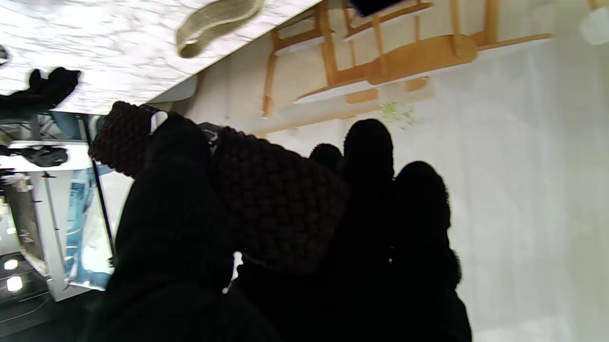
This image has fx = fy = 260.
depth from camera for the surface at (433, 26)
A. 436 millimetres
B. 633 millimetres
A.
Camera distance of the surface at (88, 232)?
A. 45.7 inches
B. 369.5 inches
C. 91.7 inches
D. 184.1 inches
C.
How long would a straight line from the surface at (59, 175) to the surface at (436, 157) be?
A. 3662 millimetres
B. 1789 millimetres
A.
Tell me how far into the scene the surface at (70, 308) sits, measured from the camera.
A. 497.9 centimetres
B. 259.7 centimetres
A.
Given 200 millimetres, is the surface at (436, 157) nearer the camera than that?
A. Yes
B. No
B.
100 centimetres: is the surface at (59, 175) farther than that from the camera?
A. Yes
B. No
A.
